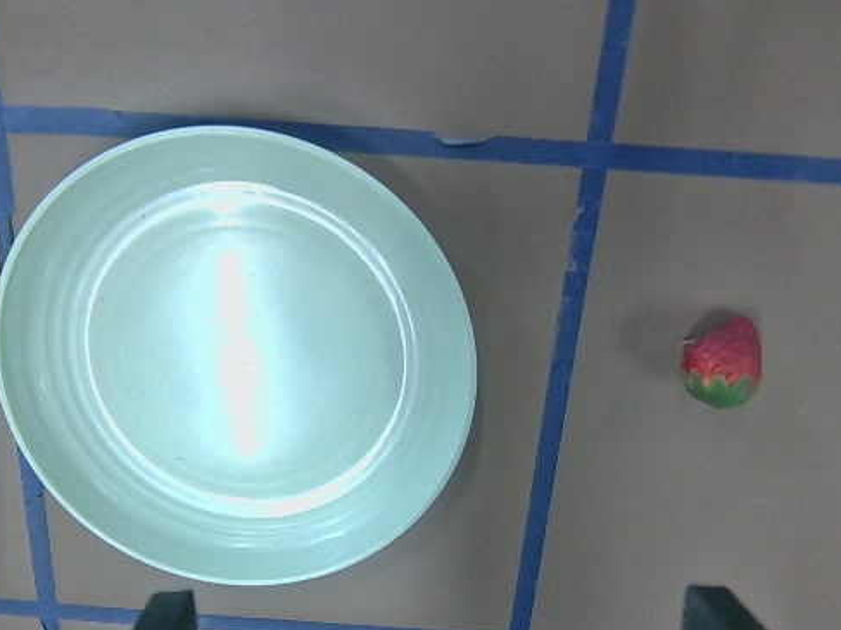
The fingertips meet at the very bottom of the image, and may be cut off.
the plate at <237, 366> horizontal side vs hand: left
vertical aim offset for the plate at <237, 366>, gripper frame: up 18 mm
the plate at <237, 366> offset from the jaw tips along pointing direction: 194 mm
